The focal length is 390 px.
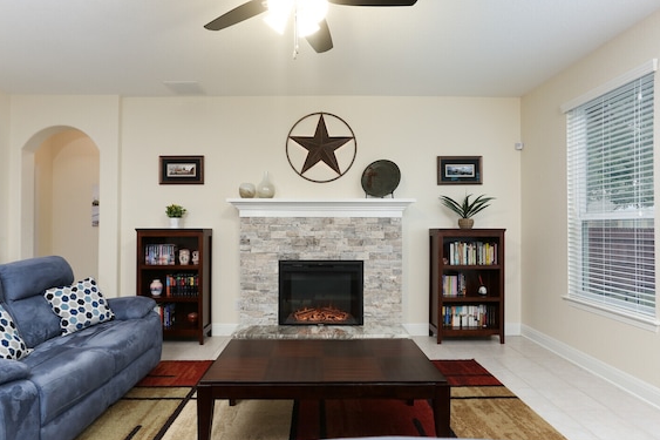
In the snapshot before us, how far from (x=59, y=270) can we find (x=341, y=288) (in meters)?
2.64

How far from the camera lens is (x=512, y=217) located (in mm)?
4554

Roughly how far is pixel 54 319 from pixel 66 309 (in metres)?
0.11

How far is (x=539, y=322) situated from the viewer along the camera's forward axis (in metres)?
4.14

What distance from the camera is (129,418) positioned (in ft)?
7.92

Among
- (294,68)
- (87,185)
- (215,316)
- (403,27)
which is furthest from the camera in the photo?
(87,185)

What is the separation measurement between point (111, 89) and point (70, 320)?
258 cm

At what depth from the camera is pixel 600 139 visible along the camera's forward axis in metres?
3.30

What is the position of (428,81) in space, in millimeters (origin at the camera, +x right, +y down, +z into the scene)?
(1000, -1407, 4018)

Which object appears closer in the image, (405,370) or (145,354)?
(405,370)

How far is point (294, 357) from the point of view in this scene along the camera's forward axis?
2.36 m

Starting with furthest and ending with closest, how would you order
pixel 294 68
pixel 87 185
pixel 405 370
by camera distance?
pixel 87 185 → pixel 294 68 → pixel 405 370

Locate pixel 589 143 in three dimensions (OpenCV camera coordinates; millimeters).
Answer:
(2259, -664, 3459)

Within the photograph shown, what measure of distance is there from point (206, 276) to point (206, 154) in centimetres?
139

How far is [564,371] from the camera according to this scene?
330cm

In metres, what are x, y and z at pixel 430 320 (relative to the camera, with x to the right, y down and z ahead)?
(1.13, 1.14, 4.42)

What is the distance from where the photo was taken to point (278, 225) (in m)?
4.27

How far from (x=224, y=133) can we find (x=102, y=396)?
9.81ft

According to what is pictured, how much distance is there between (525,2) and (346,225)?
251 cm

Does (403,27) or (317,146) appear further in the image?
(317,146)

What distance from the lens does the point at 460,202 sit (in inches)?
178

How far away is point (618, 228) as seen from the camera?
3131 millimetres

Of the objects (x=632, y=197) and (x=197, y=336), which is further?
(x=197, y=336)
